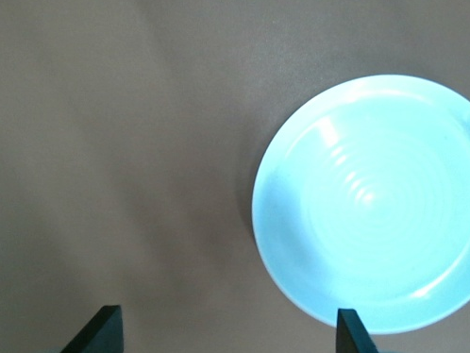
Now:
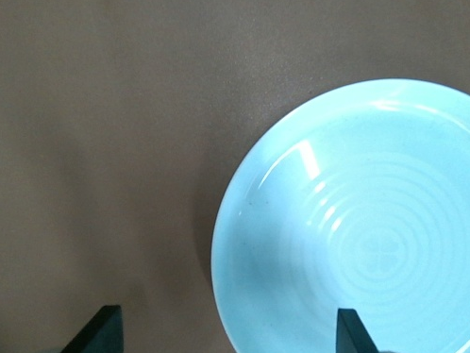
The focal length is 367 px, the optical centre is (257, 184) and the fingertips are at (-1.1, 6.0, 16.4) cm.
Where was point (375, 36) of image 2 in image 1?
[360, 41]
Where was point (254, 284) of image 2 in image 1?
[284, 235]
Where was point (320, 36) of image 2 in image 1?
[317, 46]
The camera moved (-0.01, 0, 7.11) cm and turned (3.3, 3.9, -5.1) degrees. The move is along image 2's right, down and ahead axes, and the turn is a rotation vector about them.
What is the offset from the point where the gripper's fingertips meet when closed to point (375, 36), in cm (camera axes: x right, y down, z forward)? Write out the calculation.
In image 1: (360, 41)
Lens distortion: small
With the camera's turn undone = (360, 41) rotated by (-3.3, -3.9, 5.1) degrees = (343, 75)
Parallax in y = 75 - 36 = 39 px
Pixels from centre = 75 - 184 = -109 px
Depth = (focal length * move down - pixels from centre * move ahead) / parallax = (367 * 0 - (-109) * 7.11) / 39 = (0 - (-774.99)) / 39 = 774.99 / 39 = 19.9 cm
Right of the camera = (x - centre x) * depth / focal length = (375 - 257) * 19.9 / 367 = 6.4 cm
Down from the camera = (y - centre y) * depth / focal length = (36 - 184) * 19.9 / 367 = -8.0 cm
From the fingertips = (right, down, depth) - fingertips = (6.4, -8.0, 19.9) - (-1.1, 6.0, 16.4) = (7.5, -14.0, 3.5) cm
Would the fingertips close on that exact spot? no
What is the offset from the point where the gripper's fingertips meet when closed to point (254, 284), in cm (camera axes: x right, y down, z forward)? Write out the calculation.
In image 1: (284, 235)
Lens distortion: small
With the camera's turn undone = (284, 235) rotated by (-3.3, -3.9, 5.1) degrees = (254, 258)
Parallax in y = 258 - 284 = -26 px
Pixels from centre = 258 - 184 = 74 px
Depth = (focal length * move down - pixels from centre * move ahead) / parallax = (367 * 0 - 74 * 7.11) / (-26) = (0 - 526.14) / (-26) = -526.14 / (-26) = 20.2 cm
Right of the camera = (x - centre x) * depth / focal length = (254 - 257) * 20.2 / 367 = -0.2 cm
Down from the camera = (y - centre y) * depth / focal length = (284 - 184) * 20.2 / 367 = 5.5 cm
From the fingertips = (right, down, depth) - fingertips = (-0.2, 5.5, 20.2) - (-1.1, 6.0, 16.4) = (0.9, -0.5, 3.8) cm
Would the fingertips close on that exact spot? no
